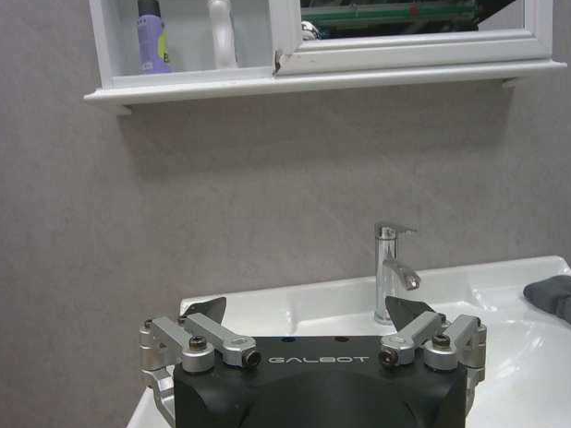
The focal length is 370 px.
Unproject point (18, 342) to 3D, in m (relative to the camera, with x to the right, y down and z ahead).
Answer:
(-0.523, 0.253, 0.707)

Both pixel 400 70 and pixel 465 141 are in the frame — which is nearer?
pixel 400 70

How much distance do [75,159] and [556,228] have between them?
0.994 meters

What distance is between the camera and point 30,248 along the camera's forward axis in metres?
0.689

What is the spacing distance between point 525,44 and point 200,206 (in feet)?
2.083

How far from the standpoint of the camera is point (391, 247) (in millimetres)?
651

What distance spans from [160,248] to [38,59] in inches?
15.80

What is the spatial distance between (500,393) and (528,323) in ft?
0.444

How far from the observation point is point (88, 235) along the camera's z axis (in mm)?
694

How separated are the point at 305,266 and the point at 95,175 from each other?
17.23 inches

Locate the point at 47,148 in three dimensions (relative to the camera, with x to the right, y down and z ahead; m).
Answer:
(-0.438, -0.122, 0.672)

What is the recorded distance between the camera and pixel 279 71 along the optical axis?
1.905ft

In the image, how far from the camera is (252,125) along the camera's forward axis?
69.5 cm

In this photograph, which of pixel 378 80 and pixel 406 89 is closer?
pixel 378 80

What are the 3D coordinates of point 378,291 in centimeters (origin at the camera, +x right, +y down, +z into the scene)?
(17.5, 14.5, 68.0)

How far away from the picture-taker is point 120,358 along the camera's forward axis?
72.7 cm

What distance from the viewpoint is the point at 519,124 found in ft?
2.442

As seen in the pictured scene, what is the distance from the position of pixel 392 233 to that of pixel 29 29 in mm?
737

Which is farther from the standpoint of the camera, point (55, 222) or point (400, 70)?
point (55, 222)

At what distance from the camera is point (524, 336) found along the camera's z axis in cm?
61.6

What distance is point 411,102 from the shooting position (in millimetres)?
718
